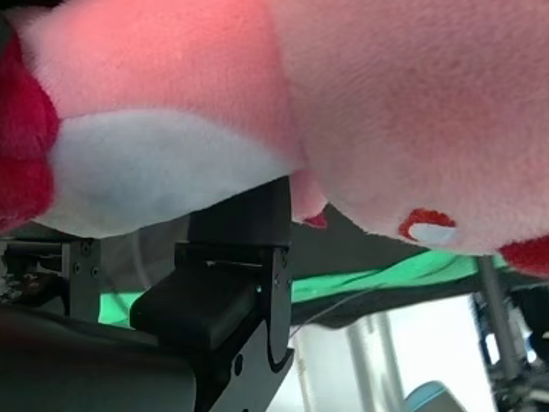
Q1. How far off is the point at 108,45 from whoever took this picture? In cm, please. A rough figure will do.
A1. 8 cm

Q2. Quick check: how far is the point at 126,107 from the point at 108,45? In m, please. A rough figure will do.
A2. 0.01 m

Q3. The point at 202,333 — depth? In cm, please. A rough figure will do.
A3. 11 cm

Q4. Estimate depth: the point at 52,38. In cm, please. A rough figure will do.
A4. 8 cm

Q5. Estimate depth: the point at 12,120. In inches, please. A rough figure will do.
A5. 3 in

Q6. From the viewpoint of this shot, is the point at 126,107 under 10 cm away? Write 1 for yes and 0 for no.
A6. 1

